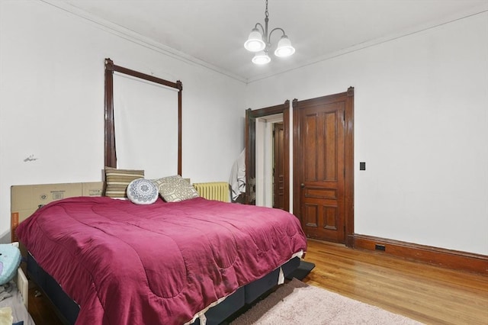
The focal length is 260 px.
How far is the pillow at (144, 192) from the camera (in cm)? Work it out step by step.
Endpoints: (126, 191), (158, 191)
Physical span ≈ 35.3 cm
Apparent span = 158 - 126 = 32 px
Depth = focal length · physical span / apparent span = 260 · 35.3 / 32 = 286.8 cm
